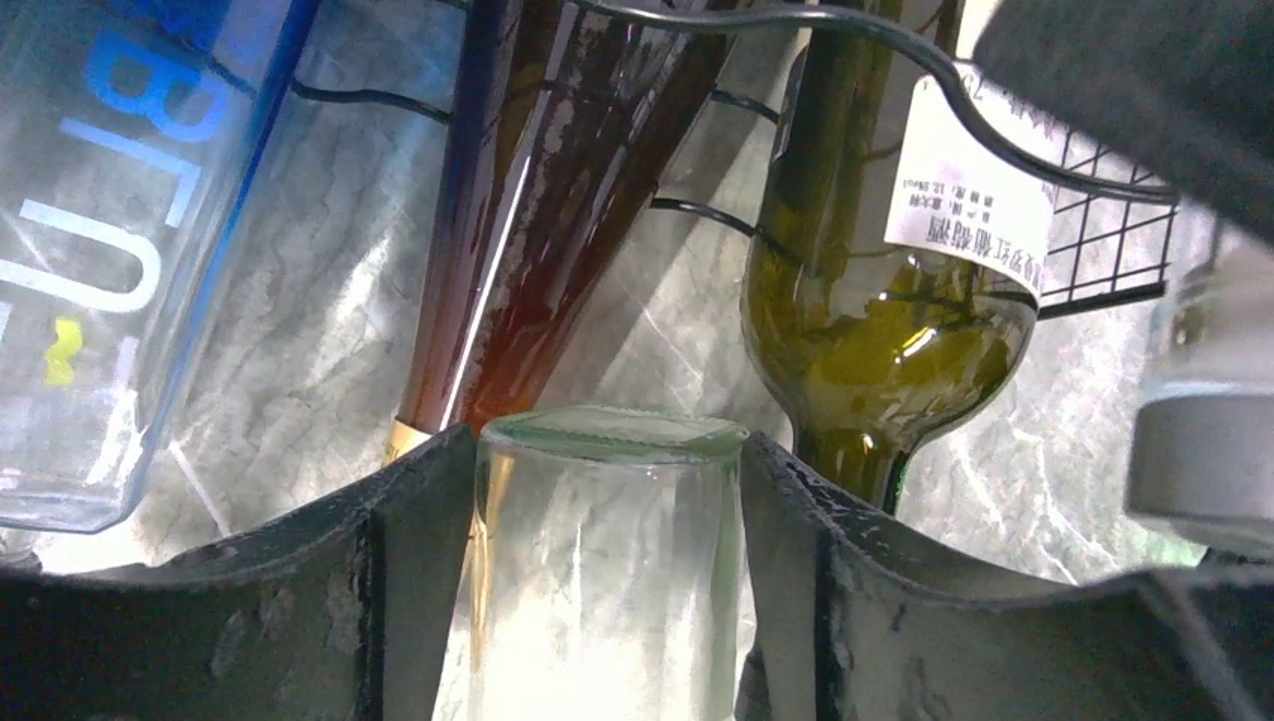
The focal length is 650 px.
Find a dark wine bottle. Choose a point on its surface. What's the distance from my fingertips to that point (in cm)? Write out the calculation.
Where the fingertips would meet: pixel (608, 441), depth ≈ 14.9 cm
Dark wine bottle: pixel (891, 286), depth ≈ 14.5 cm
Ahead = object depth − fingertip depth = 14.5 − 14.9 = -0.4 cm
Right of the fingertips ≈ 6.3 cm
Down from the fingertips ≈ -3.5 cm
Total distance = √(ahead² + right² + down²) = √((-0.4)² + 6.3² + (-3.5)²) = 7.2 cm
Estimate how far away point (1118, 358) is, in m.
0.25
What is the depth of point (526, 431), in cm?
14.8
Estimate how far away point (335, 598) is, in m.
0.08
